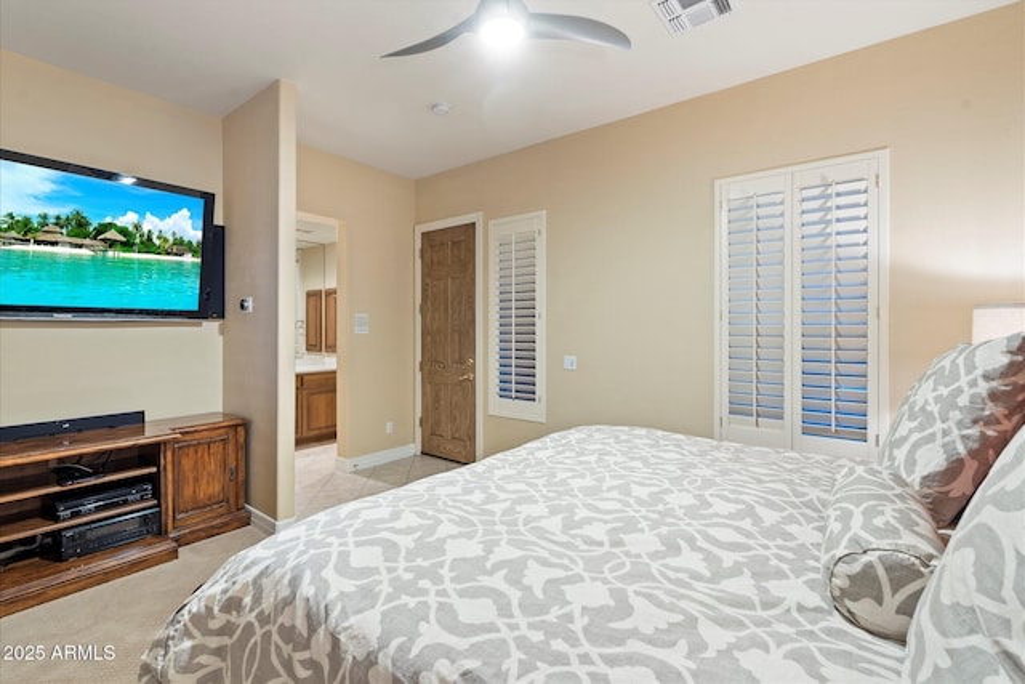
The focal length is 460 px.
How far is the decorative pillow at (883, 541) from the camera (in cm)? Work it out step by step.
Opposite edges: (883, 466), (883, 637)
Actual size ≈ 32.3 cm
Size in the image = 637 - 466 = 171 px
Depth = focal length · actual size / size in the image = 460 · 32.3 / 171 = 86.9 cm
